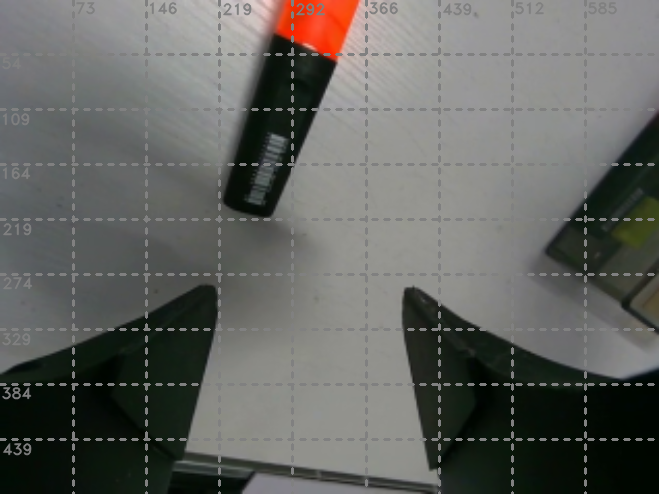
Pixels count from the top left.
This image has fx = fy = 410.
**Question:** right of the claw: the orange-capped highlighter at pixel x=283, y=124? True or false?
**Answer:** False.

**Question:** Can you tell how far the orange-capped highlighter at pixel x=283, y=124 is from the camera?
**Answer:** Approximately 6.5in.

